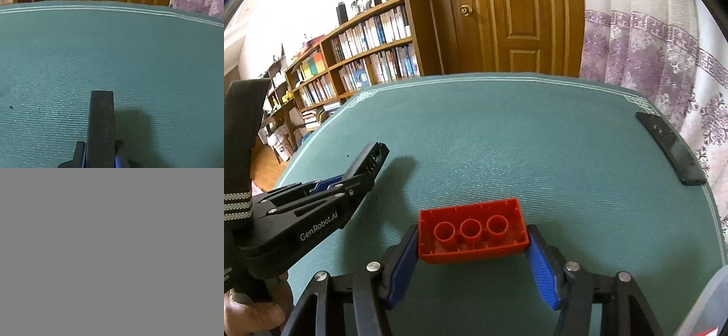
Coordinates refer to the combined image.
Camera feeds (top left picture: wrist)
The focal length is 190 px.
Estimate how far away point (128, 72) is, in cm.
21.8
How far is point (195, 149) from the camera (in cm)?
15.3
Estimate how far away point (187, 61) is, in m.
0.245
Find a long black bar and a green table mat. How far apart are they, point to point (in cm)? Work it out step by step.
Long black bar: pixel (100, 115), depth: about 12.3 cm
Green table mat: pixel (7, 108), depth: about 17.2 cm
Gap across the image: about 9.0 cm
Depth gap = 17.2 - 12.3 = 4.9 cm
Total distance = sqrt(gap across the image^2 + depth gap^2) = sqrt(9.0^2 + 4.9^2) = 10.2 cm
